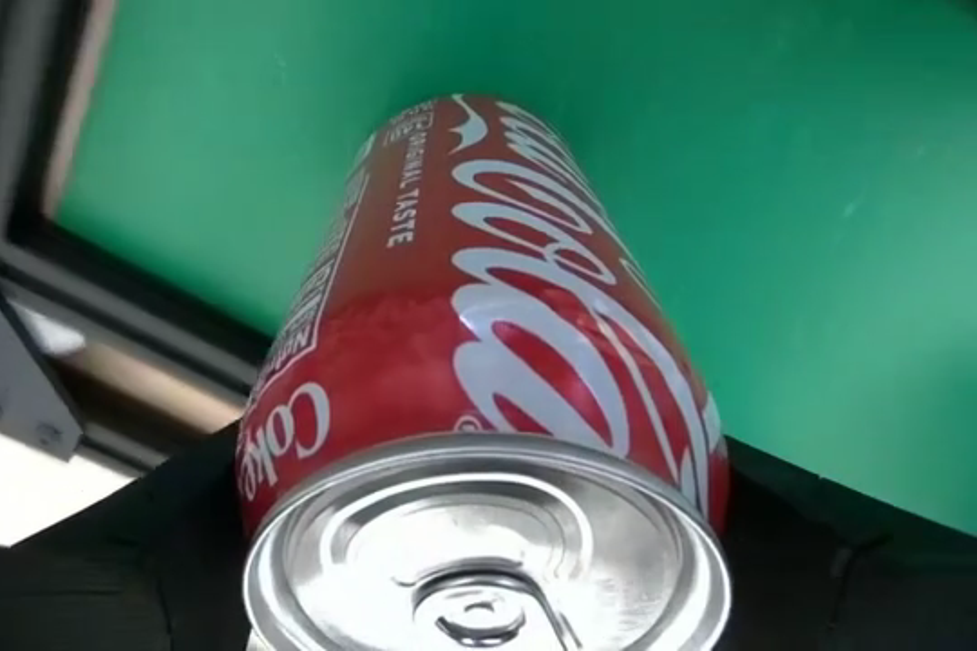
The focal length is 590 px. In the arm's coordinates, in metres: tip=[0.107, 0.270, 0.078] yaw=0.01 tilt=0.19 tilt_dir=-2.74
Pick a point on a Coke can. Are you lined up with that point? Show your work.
Coke can: at (493, 378)
Going straight down, the gripper lands at: (461, 433)
Gap right in the image ≈ 0.005 m
Gap up in the image ≈ 0.028 m
Image right, in the arm's axes = (cos(yaw), sin(yaw)) = (cos(0.01), sin(0.01)) = (1.000, 0.010)
Image up, in the arm's axes = (-sin(yaw), cos(yaw)) = (-0.010, 1.000)
Move = gap right × image right + gap up × image up = 0.005 × (1.000, 0.010) + 0.028 × (-0.010, 1.000) = (0.005, 0.028) m
Goal = tip + move = (0.107, 0.270) + (0.005, 0.028) = (0.112, 0.298) m
Distance to move = √(0.005² + 0.028²) = 0.028 m
Lined up (within 0.02 m)? 0.028 ≥ 0.02, so no
